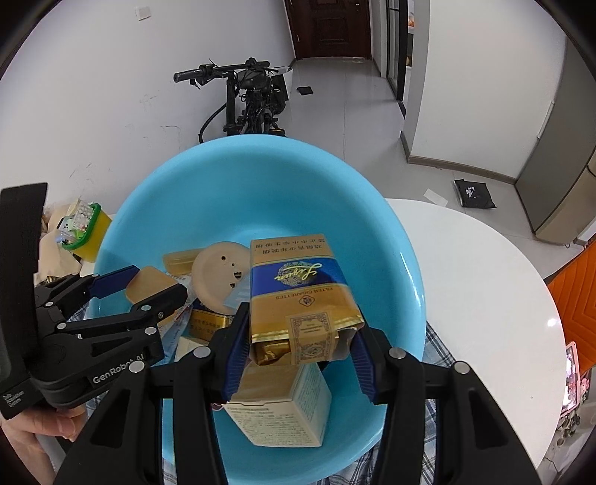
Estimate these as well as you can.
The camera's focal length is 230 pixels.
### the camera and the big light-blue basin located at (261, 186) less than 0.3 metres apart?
Yes.

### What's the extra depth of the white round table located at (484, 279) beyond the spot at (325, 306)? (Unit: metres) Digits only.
0.146

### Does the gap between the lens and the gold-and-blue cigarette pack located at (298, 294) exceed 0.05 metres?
Yes.

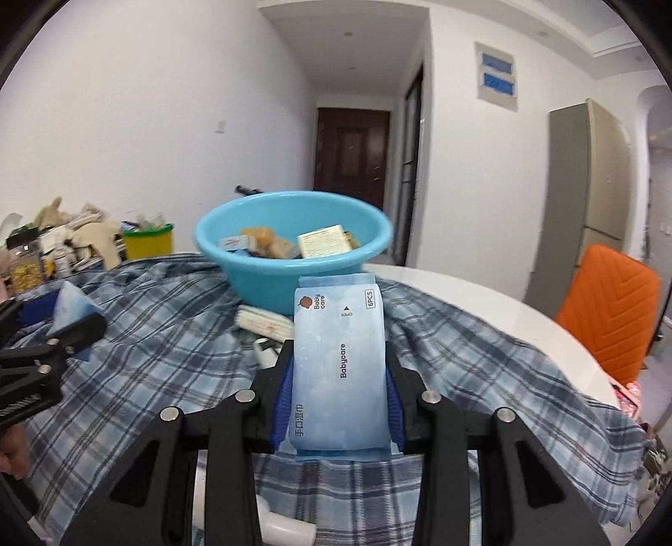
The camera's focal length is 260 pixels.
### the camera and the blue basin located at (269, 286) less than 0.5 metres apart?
Yes.

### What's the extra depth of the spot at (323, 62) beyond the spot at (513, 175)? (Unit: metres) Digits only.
0.968

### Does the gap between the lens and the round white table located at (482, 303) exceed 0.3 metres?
Yes.

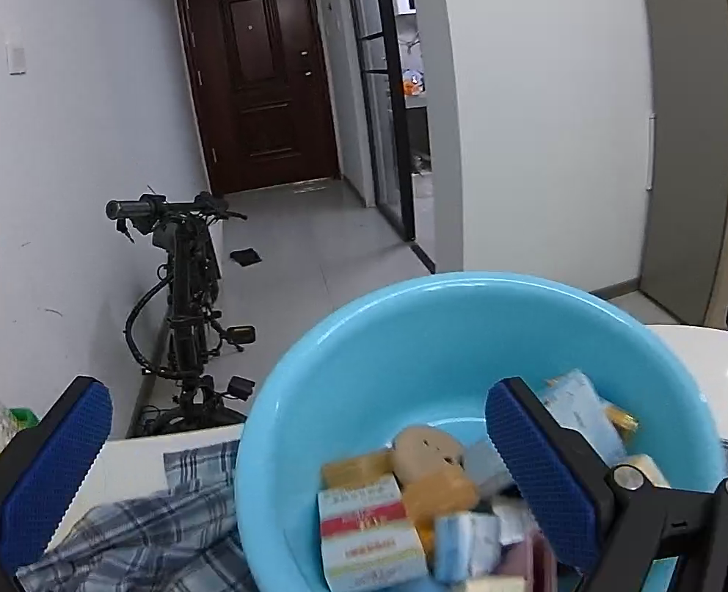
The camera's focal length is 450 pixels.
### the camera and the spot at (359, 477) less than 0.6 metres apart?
Yes.

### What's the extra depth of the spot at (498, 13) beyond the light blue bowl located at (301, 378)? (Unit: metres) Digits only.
0.950

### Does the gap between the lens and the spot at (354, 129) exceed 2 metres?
Yes.

